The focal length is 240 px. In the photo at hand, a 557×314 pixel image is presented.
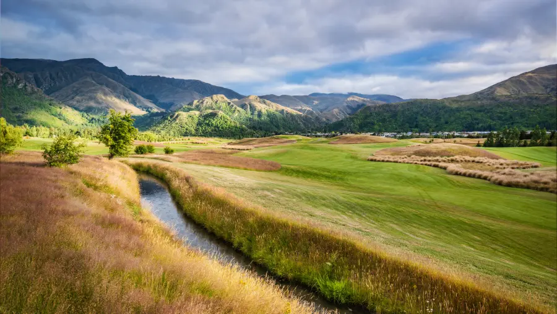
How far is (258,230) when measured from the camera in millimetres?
14500

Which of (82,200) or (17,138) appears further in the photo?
(17,138)

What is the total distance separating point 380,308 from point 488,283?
424 cm

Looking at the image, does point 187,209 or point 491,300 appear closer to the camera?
point 491,300

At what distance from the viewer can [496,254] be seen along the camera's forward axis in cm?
1491

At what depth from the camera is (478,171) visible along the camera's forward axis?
36.6m

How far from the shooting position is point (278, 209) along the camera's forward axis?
19.3 metres

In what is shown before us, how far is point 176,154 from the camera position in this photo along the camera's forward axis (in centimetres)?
6594

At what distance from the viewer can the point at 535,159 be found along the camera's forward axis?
50688 millimetres

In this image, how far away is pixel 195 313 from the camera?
4750 millimetres

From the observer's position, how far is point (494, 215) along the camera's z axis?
2094cm

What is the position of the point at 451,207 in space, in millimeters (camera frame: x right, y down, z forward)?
(16478, 4775, 23109)

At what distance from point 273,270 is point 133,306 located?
25.7ft

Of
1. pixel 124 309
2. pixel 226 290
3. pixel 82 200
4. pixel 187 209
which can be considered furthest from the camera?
pixel 187 209

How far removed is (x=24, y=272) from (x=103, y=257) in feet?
5.06

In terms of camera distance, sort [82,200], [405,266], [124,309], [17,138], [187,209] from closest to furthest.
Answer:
[124,309], [405,266], [82,200], [187,209], [17,138]

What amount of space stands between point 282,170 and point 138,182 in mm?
22754

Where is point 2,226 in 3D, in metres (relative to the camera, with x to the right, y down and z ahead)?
(-9.03, 2.29, 7.95)

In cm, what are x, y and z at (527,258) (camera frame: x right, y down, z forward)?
(1507, 614, 1468)

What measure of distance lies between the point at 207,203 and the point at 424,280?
15489 mm

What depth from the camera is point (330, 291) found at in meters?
9.92

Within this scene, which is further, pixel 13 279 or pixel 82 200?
pixel 82 200

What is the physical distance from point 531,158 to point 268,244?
67295 millimetres
